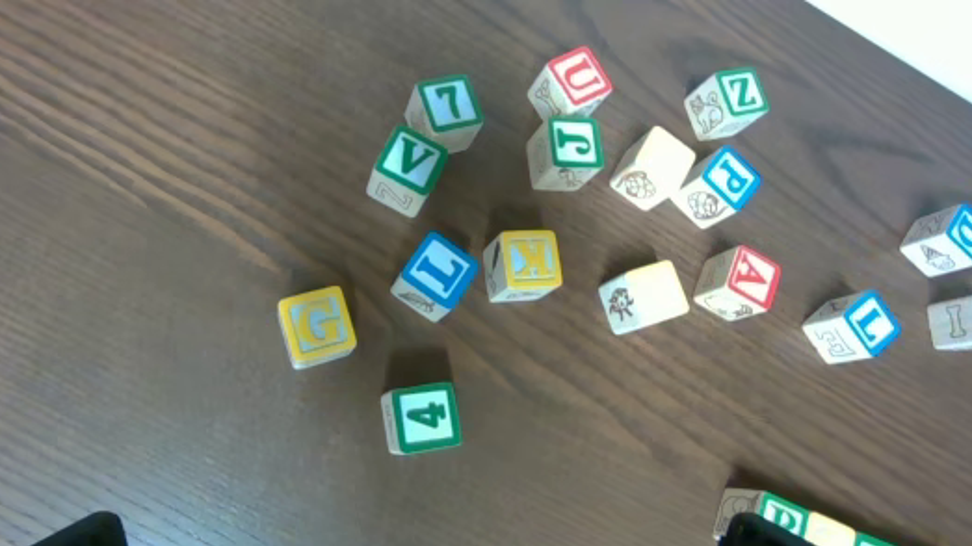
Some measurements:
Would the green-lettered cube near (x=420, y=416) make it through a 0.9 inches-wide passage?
no
